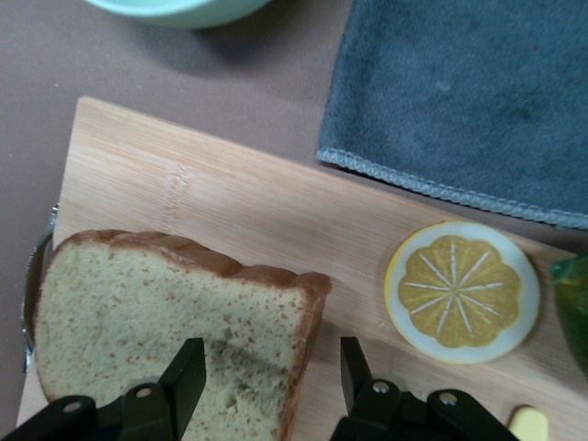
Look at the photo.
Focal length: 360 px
Input: sideways + vertical offset from gripper axis to the green bowl at [185, 14]
Report lengths in inches. Round it. Spell it out.
Output: Left one inch, then up five inches
Input: How far would the fingers have to move in a straight line to touch the towel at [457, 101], in inches? Round it. Spell it out.
Output: Five inches
Input: How far from the tips of my gripper is the bread slice at [123, 298], in inches? Round it. Spell it out.
Output: Three inches
Input: Tell me whether the lemon slice at [462, 285] is left or right of the end effector.
Output: Right
